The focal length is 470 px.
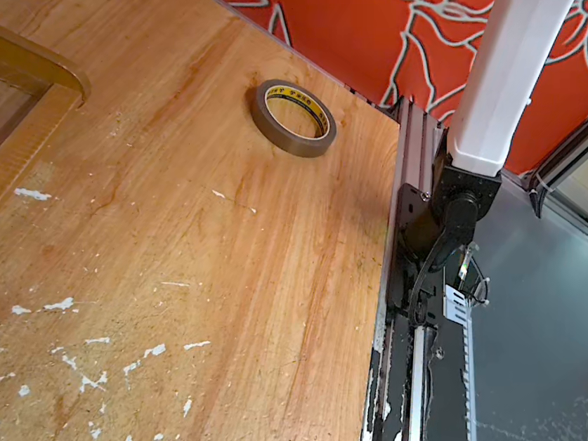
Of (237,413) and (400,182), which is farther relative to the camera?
(400,182)

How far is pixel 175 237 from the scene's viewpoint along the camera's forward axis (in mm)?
436

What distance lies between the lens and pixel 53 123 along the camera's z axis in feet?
1.401

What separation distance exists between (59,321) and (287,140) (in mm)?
283

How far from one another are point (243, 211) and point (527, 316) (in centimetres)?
39.2

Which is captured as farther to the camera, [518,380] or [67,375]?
[518,380]

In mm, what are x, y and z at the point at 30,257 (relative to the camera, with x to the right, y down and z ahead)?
(-169, 26, 381)

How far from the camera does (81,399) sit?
337 mm

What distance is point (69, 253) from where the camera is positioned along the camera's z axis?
39.4 cm

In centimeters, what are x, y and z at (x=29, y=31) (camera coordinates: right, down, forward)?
(-21.9, -15.2, 50.7)

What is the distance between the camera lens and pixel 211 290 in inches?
16.50

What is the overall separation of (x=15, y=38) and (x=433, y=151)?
0.506 metres

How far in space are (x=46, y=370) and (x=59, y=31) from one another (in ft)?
1.037

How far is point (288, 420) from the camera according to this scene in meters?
0.374

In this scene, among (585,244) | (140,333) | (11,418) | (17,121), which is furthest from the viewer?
(585,244)

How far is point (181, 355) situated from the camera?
0.376 m

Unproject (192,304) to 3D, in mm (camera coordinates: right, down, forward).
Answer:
(-74, 63, 404)

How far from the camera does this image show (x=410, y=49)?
2.400ft

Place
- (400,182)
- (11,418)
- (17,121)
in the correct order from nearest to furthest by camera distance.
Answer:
(11,418) → (17,121) → (400,182)

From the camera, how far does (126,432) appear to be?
0.333m

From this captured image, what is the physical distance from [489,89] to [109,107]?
0.340m

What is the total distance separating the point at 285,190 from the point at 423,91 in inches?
14.57
